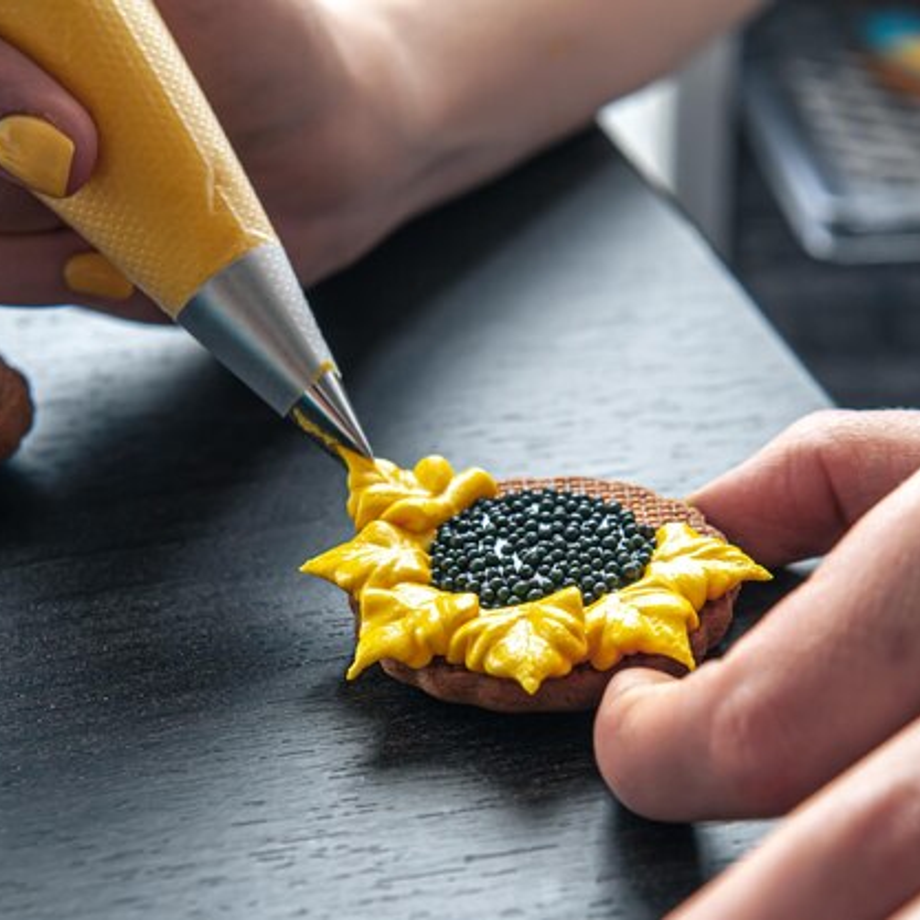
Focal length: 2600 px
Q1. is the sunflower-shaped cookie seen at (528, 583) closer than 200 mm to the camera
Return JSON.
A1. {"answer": false}

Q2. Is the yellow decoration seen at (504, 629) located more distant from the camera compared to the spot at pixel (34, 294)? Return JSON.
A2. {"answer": false}

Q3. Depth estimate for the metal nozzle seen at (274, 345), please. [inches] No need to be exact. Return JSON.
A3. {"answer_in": 14}

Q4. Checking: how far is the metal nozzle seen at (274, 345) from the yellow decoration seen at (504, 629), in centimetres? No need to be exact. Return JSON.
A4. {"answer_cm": 6}

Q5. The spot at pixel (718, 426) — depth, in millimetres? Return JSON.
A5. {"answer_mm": 387}

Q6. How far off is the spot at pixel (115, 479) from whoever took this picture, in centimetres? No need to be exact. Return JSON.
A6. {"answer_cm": 39}

